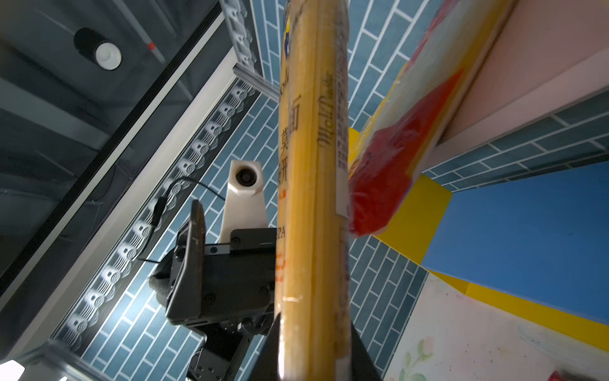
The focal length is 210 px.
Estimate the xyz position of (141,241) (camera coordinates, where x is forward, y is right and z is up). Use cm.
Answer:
(68.9, -53.8, -13.0)

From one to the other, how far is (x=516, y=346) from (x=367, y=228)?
0.506 m

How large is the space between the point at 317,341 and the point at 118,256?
0.879 m

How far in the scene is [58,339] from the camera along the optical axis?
0.636 meters

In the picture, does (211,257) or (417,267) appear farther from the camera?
(417,267)

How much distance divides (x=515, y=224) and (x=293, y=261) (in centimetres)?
46.8

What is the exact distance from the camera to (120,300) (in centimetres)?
66.4

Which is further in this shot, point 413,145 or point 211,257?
point 211,257

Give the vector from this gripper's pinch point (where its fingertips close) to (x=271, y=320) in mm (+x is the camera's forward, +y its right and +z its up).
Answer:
(125, -38, -66)

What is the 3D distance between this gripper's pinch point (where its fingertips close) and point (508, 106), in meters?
0.128

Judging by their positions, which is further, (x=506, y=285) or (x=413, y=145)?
(x=506, y=285)

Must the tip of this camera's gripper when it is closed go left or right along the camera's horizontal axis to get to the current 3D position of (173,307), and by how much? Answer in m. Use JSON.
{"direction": "left", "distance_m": 0.076}

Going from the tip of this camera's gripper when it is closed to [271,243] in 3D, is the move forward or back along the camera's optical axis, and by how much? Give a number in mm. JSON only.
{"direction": "forward", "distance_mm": 89}

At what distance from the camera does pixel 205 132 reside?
0.765 metres

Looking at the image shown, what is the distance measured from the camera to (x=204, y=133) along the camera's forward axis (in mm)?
765

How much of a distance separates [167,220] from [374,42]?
0.754 metres

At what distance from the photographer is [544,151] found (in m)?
0.444

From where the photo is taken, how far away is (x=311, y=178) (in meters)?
0.064

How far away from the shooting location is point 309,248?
60mm

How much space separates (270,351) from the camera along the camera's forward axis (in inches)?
2.73

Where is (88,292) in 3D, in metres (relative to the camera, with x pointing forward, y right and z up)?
(0.658, -0.679, -0.269)

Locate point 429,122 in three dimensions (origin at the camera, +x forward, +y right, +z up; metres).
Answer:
(0.127, 0.071, 0.042)

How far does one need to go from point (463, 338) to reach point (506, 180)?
39.1cm

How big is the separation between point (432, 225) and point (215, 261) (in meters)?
0.548

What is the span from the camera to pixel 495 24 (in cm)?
12.9

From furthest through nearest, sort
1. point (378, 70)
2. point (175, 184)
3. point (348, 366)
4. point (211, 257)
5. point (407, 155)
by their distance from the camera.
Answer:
point (175, 184) → point (378, 70) → point (211, 257) → point (407, 155) → point (348, 366)

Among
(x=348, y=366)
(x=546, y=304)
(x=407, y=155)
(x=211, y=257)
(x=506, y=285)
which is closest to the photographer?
(x=348, y=366)
